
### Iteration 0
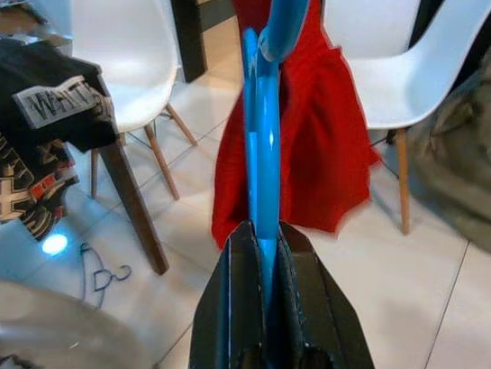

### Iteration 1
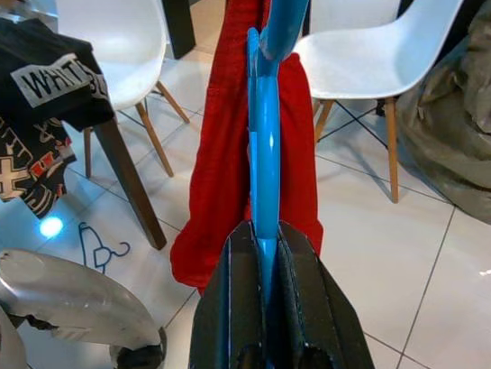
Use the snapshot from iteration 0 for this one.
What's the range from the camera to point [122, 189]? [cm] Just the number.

92.9

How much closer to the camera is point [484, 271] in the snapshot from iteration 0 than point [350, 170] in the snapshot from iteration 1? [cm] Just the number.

24.0


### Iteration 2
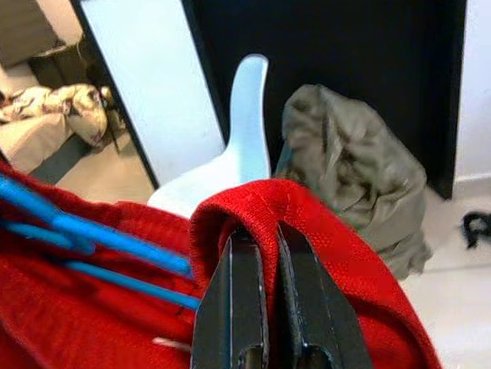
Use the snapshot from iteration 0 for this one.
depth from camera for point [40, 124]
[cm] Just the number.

59.4

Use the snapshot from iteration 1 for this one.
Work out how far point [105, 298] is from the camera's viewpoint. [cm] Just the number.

51.7

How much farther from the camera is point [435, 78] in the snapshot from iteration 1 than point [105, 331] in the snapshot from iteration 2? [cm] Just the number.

100.7

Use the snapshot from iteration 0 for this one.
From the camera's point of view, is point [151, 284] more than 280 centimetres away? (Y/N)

N

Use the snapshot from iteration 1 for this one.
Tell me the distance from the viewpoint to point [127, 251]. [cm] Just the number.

120.8

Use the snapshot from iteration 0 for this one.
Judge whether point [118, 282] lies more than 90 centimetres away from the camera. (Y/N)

Y

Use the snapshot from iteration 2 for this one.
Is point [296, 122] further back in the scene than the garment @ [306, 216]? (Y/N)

Y

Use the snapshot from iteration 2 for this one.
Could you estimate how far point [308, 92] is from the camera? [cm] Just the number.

118.1

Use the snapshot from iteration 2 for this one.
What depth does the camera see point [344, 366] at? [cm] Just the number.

6.4

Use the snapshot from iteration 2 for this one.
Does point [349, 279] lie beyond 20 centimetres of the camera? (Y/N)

N

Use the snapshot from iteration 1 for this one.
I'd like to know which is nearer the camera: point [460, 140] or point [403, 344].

point [403, 344]

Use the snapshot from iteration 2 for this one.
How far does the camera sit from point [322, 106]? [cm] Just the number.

112.4

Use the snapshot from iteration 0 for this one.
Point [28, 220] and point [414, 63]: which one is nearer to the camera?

point [28, 220]

